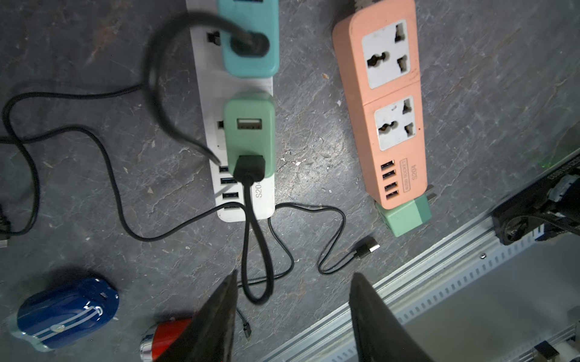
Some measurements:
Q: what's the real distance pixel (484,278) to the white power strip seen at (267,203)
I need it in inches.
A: About 15.5 inches apart.
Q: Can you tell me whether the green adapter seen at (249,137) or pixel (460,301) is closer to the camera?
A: That would be the green adapter seen at (249,137).
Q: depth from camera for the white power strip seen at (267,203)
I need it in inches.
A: Its depth is about 6.7 inches.
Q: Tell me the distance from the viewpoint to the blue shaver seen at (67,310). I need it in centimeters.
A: 18.1 centimeters from the camera.
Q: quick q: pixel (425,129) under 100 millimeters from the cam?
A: No.
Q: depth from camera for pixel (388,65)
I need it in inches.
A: About 5.8 inches from the camera.
